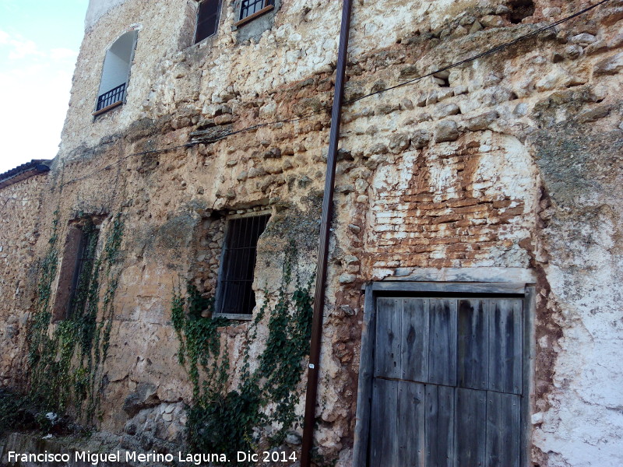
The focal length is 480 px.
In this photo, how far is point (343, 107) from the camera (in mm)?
4684

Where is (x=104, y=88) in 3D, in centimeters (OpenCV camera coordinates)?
(-369, -259, 855)

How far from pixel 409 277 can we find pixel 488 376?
96 centimetres

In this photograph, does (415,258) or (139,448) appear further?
(139,448)

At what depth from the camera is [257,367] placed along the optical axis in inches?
184

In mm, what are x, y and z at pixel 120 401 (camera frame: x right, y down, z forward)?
(-2301, 2020, 5762)

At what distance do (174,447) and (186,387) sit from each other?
1.97 feet

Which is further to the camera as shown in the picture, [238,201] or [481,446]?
[238,201]

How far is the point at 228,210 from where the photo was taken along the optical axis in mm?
5750

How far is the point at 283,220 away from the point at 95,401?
3.52 m

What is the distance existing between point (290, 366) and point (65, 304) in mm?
4767

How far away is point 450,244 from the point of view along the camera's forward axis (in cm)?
377

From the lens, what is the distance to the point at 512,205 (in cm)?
352

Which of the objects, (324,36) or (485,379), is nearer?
(485,379)

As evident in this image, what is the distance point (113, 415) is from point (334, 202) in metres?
3.82

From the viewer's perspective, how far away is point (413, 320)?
3.93m

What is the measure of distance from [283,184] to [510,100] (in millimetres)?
2338

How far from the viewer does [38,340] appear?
7.40 metres

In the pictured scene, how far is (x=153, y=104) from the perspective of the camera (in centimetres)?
697

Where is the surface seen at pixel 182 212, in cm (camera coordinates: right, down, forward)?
(-160, -27, 596)

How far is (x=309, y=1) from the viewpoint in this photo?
5363 mm

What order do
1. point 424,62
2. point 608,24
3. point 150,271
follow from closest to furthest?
point 608,24
point 424,62
point 150,271

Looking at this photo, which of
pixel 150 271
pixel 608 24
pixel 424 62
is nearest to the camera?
pixel 608 24
